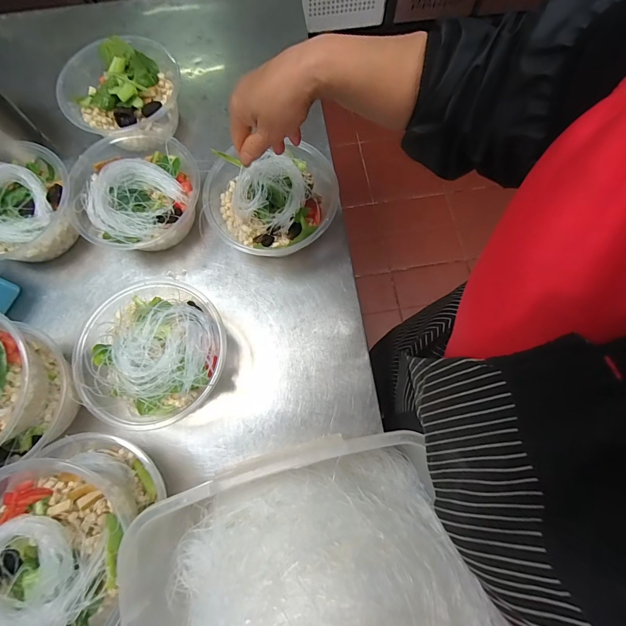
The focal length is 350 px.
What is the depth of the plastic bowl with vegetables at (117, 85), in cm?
51.8
